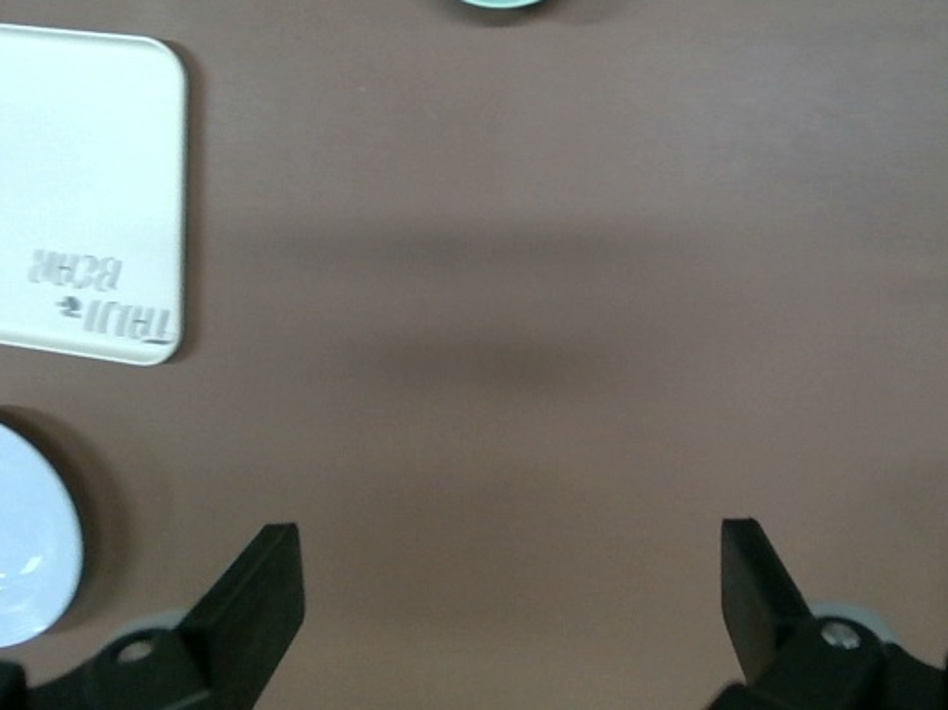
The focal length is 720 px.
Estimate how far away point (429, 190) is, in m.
0.543
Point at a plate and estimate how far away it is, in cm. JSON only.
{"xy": [23, 515], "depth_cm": 62.5}
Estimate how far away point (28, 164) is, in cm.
58.7
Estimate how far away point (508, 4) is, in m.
0.468
